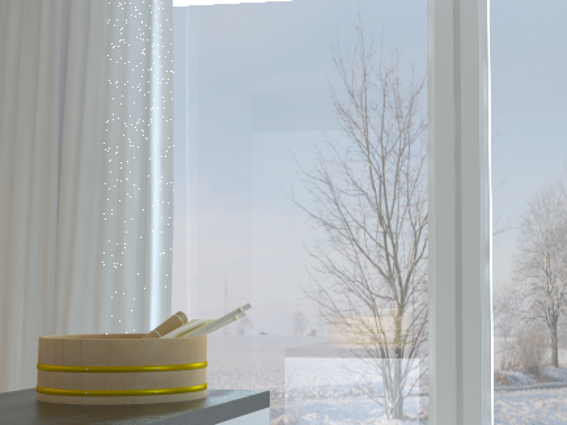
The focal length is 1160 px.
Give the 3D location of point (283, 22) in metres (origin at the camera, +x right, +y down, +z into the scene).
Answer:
(0.00, -0.67, 4.09)

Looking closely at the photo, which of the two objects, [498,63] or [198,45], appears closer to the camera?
[498,63]

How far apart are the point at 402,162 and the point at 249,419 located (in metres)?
1.48

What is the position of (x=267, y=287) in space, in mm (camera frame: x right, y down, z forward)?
(-52, 257, 4039)

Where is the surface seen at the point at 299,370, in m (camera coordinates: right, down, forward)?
(0.06, 0.54, 3.99)

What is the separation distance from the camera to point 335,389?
395 centimetres

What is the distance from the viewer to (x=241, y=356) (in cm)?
405

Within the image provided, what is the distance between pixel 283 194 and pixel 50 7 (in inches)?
42.0

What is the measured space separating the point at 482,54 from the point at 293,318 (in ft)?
3.64

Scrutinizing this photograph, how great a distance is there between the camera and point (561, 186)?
12.4 ft

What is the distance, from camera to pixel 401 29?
397 centimetres

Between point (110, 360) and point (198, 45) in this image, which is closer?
point (110, 360)

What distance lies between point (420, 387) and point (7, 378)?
1401mm

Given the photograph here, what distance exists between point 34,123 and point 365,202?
120 cm

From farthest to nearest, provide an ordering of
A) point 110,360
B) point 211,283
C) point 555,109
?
point 211,283 > point 555,109 > point 110,360

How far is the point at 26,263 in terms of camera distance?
411 centimetres

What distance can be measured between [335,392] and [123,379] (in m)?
1.55

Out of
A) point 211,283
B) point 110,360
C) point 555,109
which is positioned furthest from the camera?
point 211,283

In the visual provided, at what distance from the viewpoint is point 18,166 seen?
4138 mm

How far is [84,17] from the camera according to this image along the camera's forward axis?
4.13m

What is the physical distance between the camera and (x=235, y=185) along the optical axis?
410 centimetres

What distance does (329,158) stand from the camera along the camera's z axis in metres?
4.01
